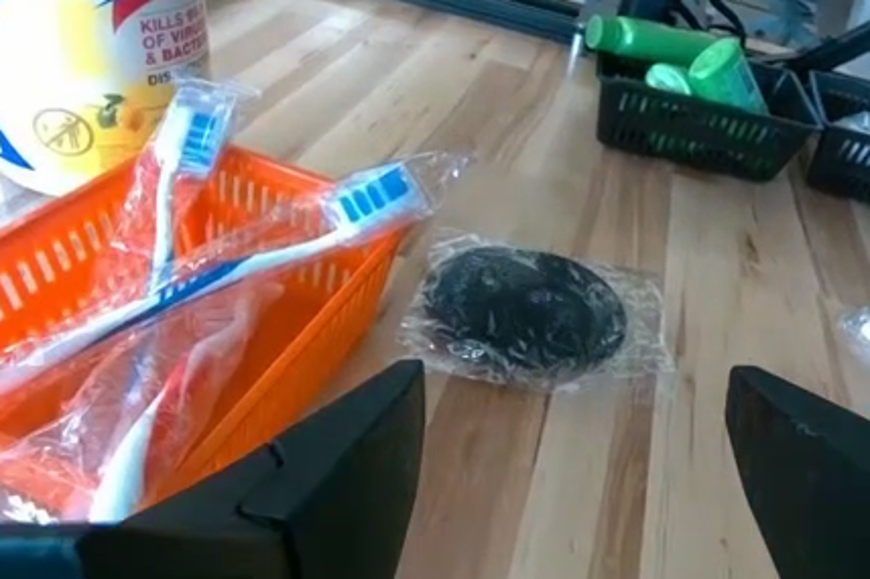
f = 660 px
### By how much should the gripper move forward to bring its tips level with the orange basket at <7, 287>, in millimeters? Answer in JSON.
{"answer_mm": 109}

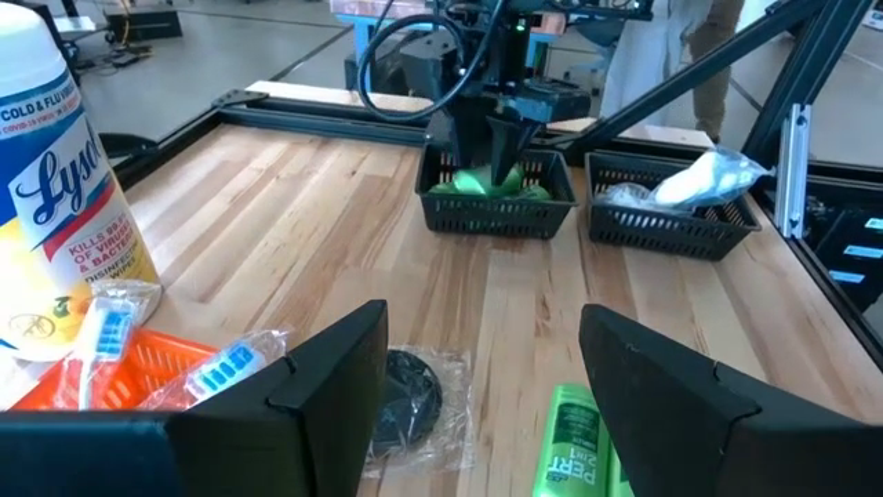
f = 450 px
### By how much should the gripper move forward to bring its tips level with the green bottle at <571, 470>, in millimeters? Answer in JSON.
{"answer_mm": 100}

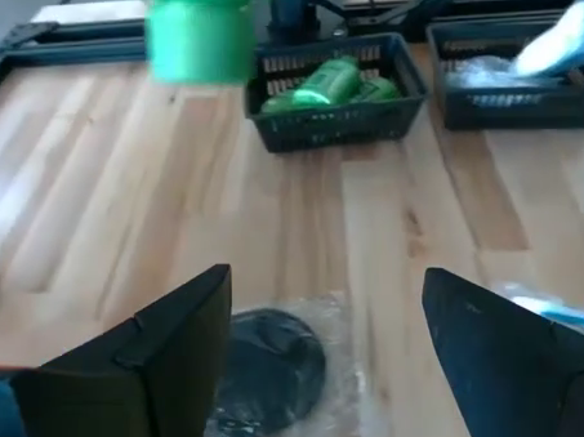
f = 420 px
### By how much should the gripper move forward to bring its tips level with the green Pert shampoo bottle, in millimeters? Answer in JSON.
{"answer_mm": 8}

